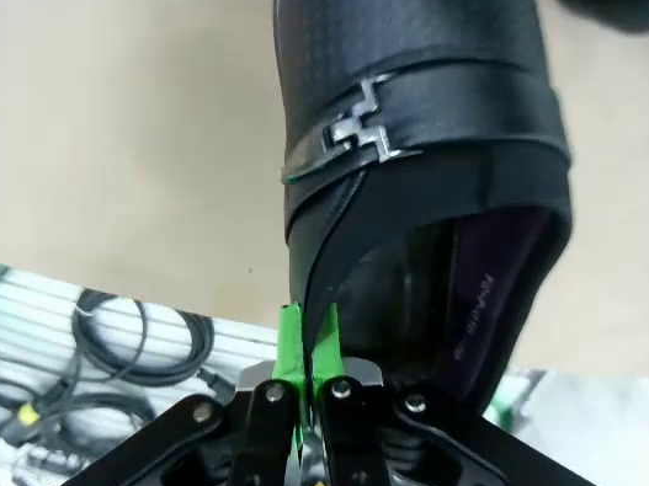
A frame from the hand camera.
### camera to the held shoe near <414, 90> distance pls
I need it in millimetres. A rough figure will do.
87 mm

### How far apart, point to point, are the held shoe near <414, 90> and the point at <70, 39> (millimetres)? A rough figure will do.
242 mm

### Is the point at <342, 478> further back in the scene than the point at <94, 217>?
No

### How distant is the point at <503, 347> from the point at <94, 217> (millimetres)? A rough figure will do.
277 mm

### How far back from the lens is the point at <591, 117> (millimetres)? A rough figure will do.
287 mm

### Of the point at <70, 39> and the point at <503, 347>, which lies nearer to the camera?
The point at <503, 347>

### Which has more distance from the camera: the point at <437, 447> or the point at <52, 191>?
The point at <52, 191>

